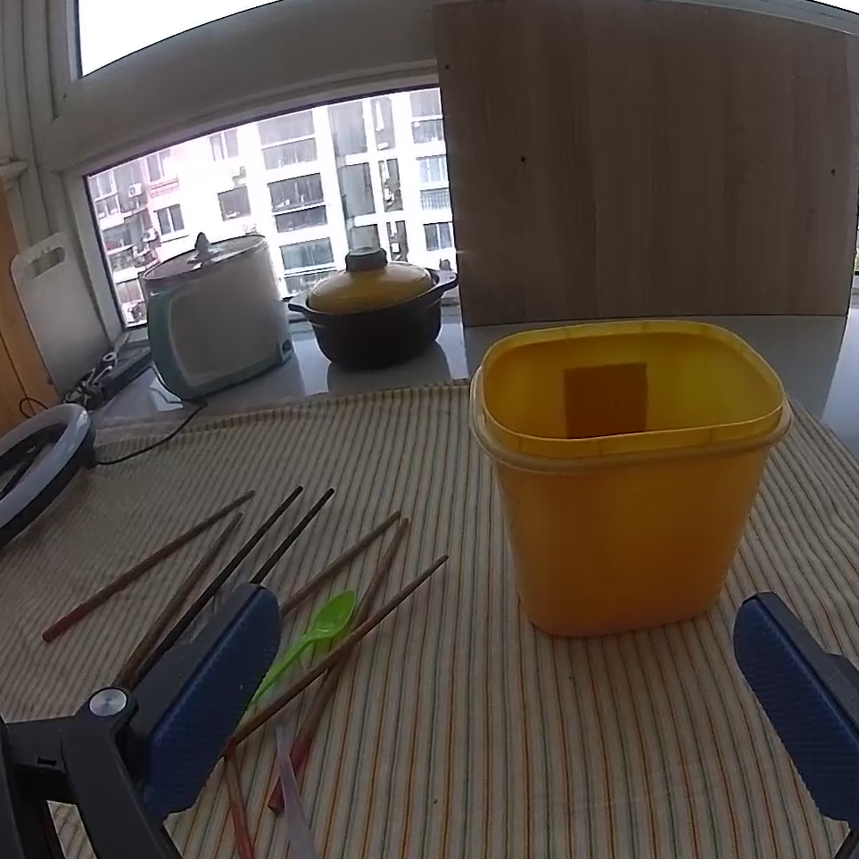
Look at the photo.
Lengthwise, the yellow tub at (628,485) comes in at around 17.2 cm.
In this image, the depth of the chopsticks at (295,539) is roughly 37.5 cm.
